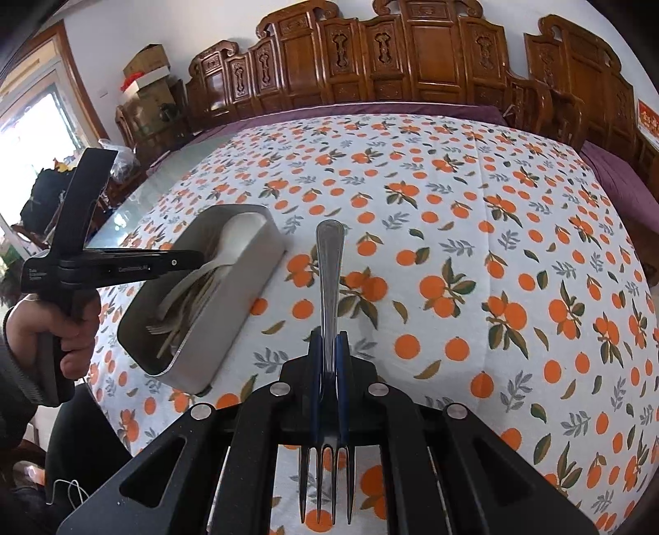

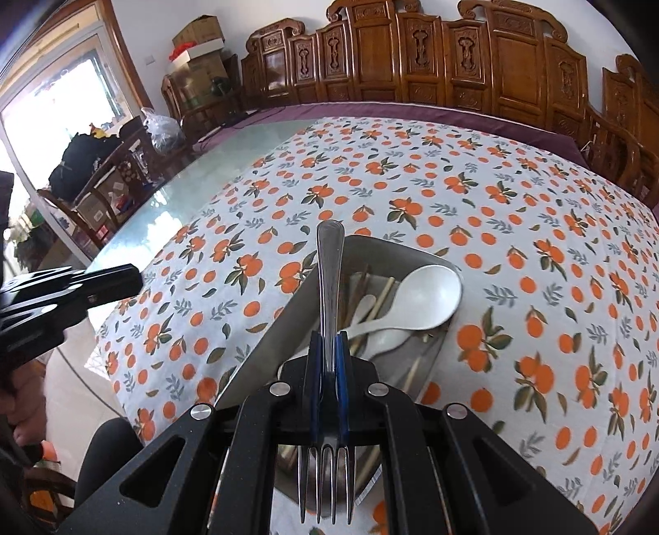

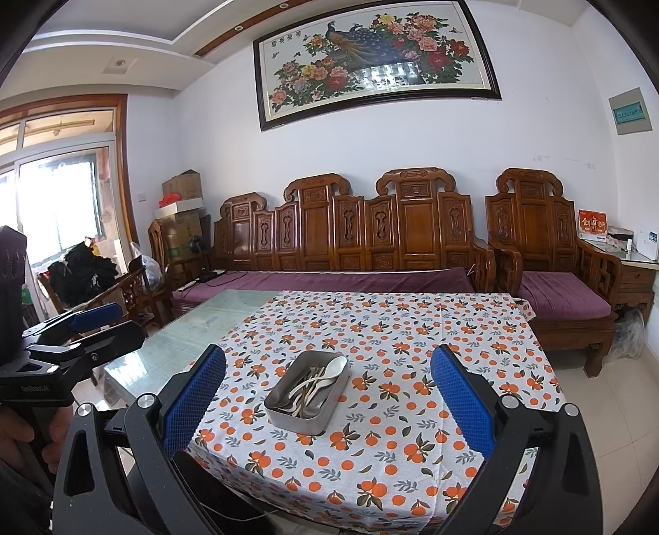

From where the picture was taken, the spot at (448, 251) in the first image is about 24.2 centimeters away.
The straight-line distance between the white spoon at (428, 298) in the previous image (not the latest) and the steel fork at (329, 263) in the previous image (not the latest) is 9.3 centimeters.
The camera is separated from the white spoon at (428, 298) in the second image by 19.5 centimeters.
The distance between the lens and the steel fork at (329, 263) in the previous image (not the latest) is 15.6 centimeters.
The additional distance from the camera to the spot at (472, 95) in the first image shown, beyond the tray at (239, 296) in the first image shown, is 55.8 centimeters.
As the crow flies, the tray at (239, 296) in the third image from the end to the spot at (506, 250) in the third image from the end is 28.2 centimeters.
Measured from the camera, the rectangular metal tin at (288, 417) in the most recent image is 41.6 centimeters away.
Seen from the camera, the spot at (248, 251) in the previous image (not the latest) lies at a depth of 34.0 centimeters.
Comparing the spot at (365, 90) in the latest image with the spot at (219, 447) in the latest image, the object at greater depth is the spot at (365, 90) in the latest image.
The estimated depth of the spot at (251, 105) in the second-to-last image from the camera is 152.3 centimeters.
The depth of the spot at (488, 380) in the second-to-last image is 17.3 centimeters.
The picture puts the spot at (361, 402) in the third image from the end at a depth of 7.8 centimeters.
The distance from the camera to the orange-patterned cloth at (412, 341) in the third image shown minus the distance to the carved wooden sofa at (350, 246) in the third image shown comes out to -103.8 centimeters.
